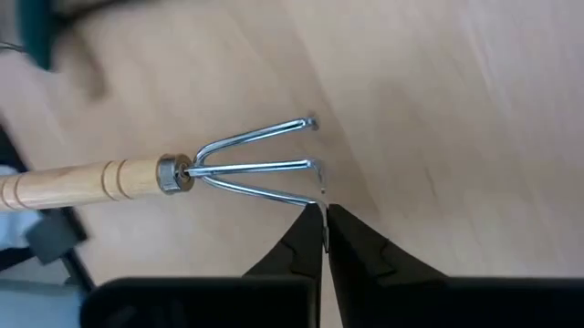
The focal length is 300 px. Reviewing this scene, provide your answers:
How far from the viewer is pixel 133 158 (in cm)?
15.8

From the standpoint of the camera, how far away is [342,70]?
0.359 ft

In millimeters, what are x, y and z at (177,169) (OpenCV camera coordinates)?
(-43, 1, 109)

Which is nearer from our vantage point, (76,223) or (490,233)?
(490,233)

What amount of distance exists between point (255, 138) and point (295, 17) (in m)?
0.050

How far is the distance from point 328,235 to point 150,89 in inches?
4.48

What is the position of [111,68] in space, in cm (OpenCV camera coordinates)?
(-9.4, -5.0, 15.1)

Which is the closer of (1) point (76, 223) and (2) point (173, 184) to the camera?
(2) point (173, 184)

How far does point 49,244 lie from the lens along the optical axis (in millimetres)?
177

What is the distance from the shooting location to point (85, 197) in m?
0.114

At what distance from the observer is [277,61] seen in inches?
4.64

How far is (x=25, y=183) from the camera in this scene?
0.388ft

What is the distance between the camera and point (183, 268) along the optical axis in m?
0.161

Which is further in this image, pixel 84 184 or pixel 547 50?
pixel 84 184

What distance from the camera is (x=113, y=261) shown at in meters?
0.179

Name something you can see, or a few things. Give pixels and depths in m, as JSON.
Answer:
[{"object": "wooden-handled three-tine hand fork", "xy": [230, 168], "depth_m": 0.116}]

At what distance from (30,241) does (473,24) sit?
253 millimetres
